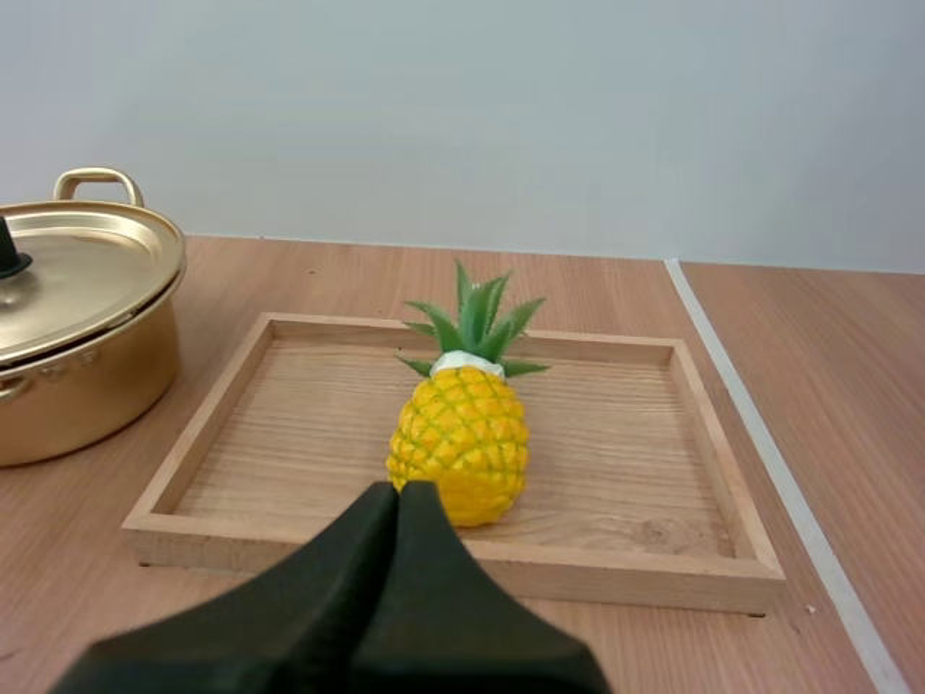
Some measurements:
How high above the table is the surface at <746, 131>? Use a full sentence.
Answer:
Relative to the table, the height of the surface at <746, 131> is 10.7 cm.
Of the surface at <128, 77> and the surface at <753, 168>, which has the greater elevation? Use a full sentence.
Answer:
Of the surface at <128, 77> and the surface at <753, 168>, the surface at <128, 77> is higher.
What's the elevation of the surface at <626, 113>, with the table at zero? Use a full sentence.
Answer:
Measured up from the table, the surface at <626, 113> is at 11.6 cm.
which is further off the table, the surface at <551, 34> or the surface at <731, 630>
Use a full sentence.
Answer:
The one that's higher is the surface at <551, 34>.
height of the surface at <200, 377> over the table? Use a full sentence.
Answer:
Measured up from the table, the surface at <200, 377> is at 0.0 cm.
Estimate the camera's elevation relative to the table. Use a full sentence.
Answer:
The lens's height over the table is 21.7 cm.
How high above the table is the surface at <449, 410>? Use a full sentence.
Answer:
Measured up from the table, the surface at <449, 410> is at 6.5 cm.
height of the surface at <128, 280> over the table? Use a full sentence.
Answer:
Measured up from the table, the surface at <128, 280> is at 7.1 cm.
